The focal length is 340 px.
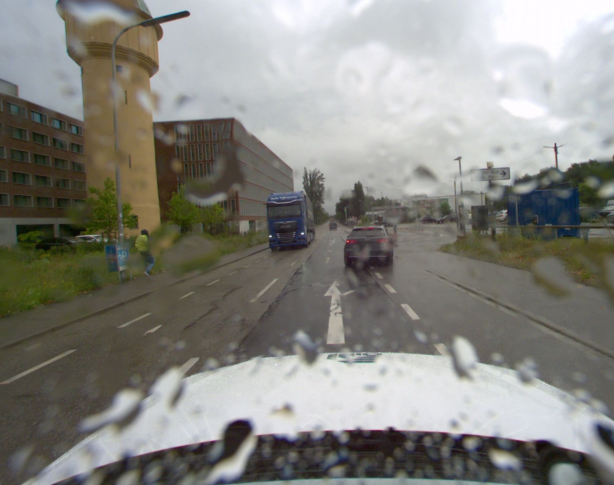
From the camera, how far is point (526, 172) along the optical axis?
12.4 meters

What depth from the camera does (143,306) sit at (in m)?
8.23

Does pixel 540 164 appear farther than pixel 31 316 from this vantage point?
Yes

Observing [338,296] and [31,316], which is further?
[31,316]

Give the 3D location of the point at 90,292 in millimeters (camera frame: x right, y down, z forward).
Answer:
(-5993, 1343, 10548)

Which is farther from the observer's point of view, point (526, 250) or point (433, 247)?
point (433, 247)

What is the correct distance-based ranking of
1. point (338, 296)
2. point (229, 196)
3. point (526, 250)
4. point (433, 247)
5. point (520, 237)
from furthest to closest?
point (229, 196)
point (433, 247)
point (520, 237)
point (526, 250)
point (338, 296)

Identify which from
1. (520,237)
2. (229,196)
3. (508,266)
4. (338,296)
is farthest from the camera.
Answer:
(229,196)

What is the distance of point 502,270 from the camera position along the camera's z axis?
8562 millimetres

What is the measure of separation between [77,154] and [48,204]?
33.7ft

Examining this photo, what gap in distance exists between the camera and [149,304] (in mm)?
8380

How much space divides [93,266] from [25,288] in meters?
2.23

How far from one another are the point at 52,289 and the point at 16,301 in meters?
1.20

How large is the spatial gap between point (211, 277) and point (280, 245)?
1104 centimetres

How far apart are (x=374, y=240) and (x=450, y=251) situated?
4.93 m

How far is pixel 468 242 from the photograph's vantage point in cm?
1491

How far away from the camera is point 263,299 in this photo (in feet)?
23.8

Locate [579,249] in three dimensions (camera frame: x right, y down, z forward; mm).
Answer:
(7214, 193, 8130)

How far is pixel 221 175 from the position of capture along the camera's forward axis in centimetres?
6307

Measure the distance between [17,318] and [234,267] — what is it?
7.87 m

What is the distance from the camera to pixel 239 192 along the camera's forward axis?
6372cm

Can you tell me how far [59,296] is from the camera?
9.45 metres

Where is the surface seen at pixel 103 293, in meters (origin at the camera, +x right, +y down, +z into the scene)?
(-5.55, 1.37, 10.35)
